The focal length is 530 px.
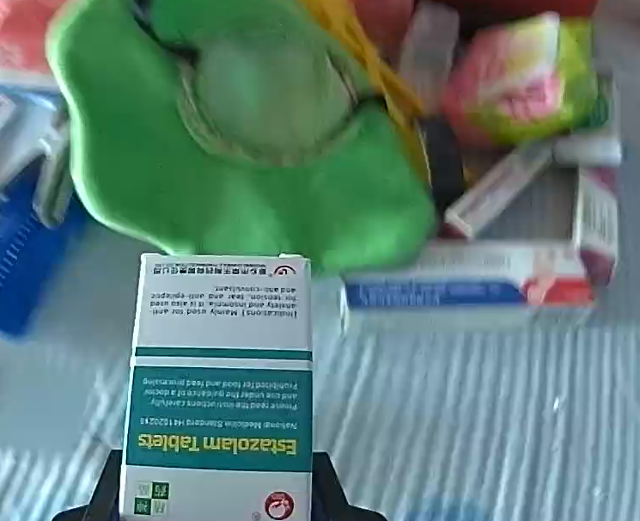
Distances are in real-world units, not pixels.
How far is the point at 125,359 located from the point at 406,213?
0.510 feet

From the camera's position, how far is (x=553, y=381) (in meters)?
0.24

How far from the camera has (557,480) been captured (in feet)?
0.69

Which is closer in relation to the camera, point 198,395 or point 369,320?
point 198,395

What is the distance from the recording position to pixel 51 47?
0.22 metres

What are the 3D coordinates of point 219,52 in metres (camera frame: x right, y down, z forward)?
(-0.046, -0.104, 0.246)

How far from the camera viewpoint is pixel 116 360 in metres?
0.24

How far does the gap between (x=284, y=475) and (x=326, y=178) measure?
7.34 inches

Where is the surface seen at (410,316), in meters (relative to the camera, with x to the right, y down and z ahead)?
(0.043, 0.026, 0.247)

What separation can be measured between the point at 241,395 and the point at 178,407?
12 mm

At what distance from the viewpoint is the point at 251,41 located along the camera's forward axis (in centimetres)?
25.3

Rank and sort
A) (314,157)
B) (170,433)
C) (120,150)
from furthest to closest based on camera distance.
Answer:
(314,157), (120,150), (170,433)

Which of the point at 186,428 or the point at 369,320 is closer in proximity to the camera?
the point at 186,428

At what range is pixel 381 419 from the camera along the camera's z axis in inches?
8.97

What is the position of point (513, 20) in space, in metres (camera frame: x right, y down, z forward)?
(0.182, -0.218, 0.425)

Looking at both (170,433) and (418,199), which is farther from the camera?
(418,199)

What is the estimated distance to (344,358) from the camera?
0.25 m

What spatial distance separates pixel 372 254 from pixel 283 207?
4.6 cm

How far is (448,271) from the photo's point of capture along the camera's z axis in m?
0.25

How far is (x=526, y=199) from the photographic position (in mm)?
314

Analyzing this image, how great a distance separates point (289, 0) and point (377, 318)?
0.18 metres

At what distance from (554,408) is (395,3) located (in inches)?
11.54

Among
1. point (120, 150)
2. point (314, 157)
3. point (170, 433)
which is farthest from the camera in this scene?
point (314, 157)
